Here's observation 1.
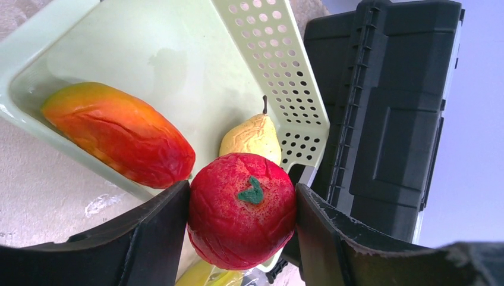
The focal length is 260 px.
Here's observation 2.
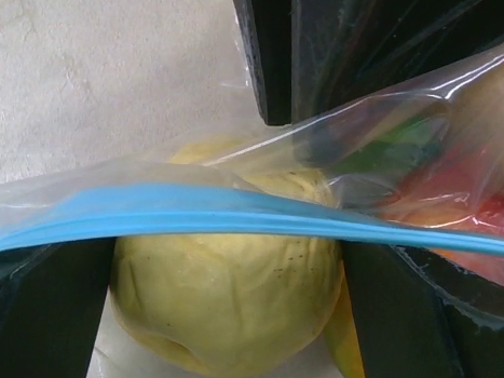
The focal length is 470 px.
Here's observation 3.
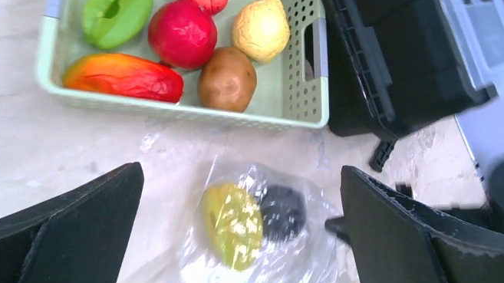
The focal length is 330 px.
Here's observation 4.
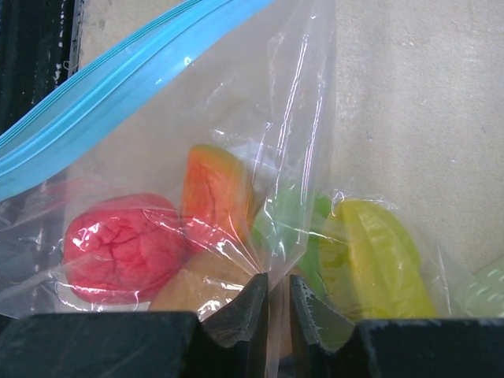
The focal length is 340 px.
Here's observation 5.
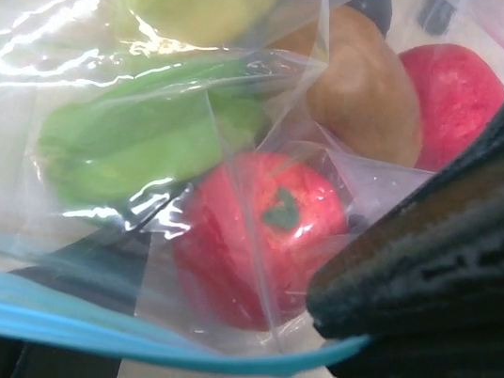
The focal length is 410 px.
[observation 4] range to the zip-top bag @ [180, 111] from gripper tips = 0.170 m
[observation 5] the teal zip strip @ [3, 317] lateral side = Left
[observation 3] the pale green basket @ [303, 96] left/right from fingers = 0.067 m to the right
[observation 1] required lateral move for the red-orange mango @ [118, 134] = Left
